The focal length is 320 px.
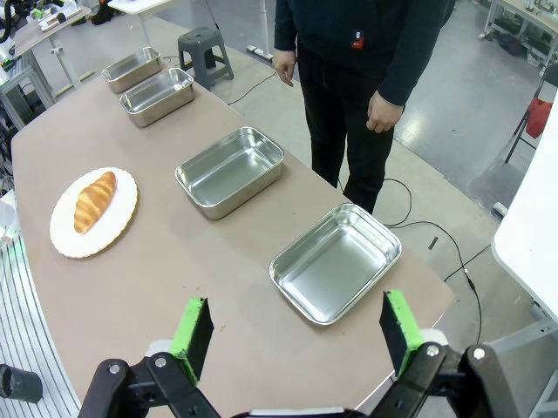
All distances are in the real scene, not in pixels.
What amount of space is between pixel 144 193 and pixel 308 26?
56.2 cm

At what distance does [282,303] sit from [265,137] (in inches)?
12.35

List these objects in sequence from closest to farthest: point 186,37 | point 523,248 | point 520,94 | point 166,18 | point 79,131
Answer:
point 523,248, point 79,131, point 186,37, point 520,94, point 166,18

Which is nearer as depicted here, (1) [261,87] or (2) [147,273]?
(2) [147,273]

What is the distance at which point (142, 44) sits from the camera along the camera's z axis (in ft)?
9.717

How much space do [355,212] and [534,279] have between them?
0.396 meters

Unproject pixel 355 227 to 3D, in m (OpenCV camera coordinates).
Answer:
(0.126, 0.021, 0.518)

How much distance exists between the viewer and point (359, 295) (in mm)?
437

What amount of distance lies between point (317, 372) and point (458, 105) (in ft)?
7.815

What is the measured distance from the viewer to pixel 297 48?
2.918ft

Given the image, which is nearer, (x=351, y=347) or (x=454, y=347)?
(x=351, y=347)

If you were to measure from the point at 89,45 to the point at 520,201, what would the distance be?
4660 mm

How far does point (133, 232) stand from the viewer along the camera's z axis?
1.826 feet

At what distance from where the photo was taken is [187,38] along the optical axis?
2.025 metres

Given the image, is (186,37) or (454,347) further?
(186,37)

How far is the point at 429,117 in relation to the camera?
200.8 cm

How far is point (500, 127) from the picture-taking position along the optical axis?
1.929 m

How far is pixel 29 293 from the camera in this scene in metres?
0.625

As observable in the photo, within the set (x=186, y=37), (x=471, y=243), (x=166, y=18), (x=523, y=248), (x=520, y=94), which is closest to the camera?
(x=523, y=248)

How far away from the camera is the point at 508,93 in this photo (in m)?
2.175

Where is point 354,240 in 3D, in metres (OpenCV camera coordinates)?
(0.126, 0.043, 0.522)

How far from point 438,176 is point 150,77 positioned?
159.8 cm

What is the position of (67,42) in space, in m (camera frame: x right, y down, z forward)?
(-3.269, -2.670, 3.541)
